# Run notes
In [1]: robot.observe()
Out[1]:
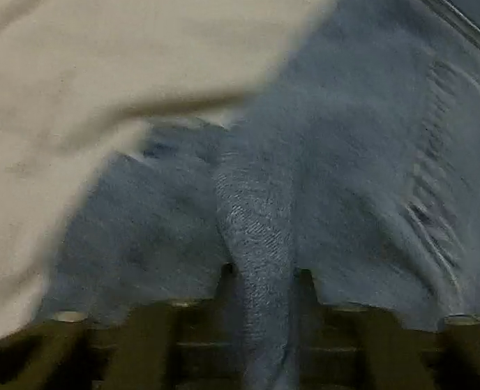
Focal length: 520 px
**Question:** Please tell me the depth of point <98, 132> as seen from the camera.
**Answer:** 24.4 centimeters

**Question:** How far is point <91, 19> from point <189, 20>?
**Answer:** 5.4 centimeters

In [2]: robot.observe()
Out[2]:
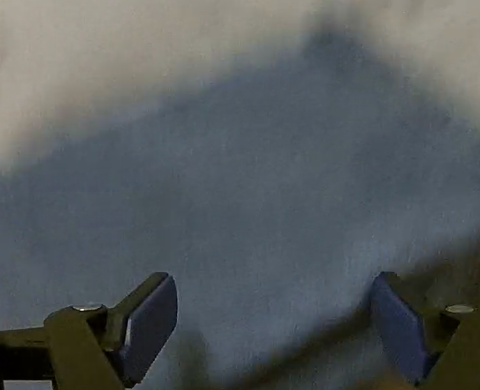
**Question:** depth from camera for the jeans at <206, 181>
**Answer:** 21.4 centimeters

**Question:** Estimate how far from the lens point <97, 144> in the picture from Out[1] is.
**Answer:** 24.2 centimeters

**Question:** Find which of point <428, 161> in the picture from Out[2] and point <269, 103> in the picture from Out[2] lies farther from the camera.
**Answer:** Point <269, 103> in the picture from Out[2]

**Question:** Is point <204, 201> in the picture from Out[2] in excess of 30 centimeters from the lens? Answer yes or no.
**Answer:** No

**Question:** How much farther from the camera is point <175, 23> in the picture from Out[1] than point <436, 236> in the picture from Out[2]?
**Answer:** 8.8 centimeters

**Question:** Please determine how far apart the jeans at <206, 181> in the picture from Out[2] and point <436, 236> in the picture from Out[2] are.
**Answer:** 9.5 centimeters

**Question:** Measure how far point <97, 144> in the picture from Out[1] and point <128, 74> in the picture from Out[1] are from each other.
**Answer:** 3.8 centimeters

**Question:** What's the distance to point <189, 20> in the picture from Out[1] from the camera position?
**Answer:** 25.3 centimeters

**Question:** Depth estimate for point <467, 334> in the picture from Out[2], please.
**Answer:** 8.3 centimeters

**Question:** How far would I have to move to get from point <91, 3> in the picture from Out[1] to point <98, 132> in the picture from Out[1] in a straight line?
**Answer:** 7.4 centimeters

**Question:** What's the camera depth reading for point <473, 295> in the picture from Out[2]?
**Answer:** 17.6 centimeters

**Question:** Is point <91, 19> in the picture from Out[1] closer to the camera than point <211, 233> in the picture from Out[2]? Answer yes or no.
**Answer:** No

